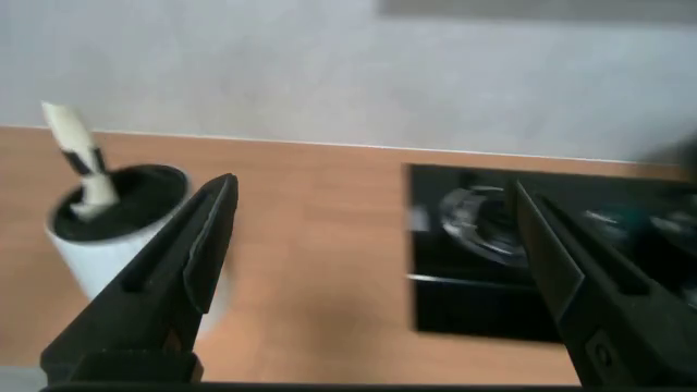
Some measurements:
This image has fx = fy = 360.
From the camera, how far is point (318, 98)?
33.2 inches

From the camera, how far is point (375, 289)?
21.2 inches

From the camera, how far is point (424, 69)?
30.1 inches

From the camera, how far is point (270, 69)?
31.9 inches

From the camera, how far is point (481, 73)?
29.6 inches

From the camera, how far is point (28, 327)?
18.8 inches

